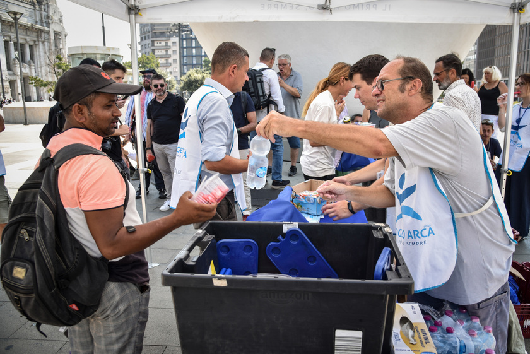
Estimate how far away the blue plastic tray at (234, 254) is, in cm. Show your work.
Edges: (217, 257), (258, 257)
Actual span ≈ 18.2 cm
Apparent span = 258 - 217 = 41 px
Focal length ≈ 370 px
Distance from the camera = focal length · actual span / apparent span = 370 · 18.2 / 41 = 164.2 cm
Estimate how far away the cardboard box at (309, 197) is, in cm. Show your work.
Edges: (310, 179), (310, 214)
Actual span ≈ 25.4 cm
Apparent span = 214 - 179 = 35 px
Distance from the camera = focal length · actual span / apparent span = 370 · 25.4 / 35 = 268.5 cm
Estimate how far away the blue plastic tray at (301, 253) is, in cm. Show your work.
Edges: (293, 227), (334, 278)
Actual span ≈ 28.9 cm
Apparent span = √((334 - 293)² + (278 - 227)²) = 65 px
Distance from the camera = focal length · actual span / apparent span = 370 · 28.9 / 65 = 164.5 cm
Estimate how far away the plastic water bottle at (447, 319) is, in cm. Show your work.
Edges: (446, 310), (446, 328)
Actual span ≈ 8.5 cm
Apparent span = 328 - 310 = 18 px
Distance from the camera = focal length · actual span / apparent span = 370 · 8.5 / 18 = 174.7 cm
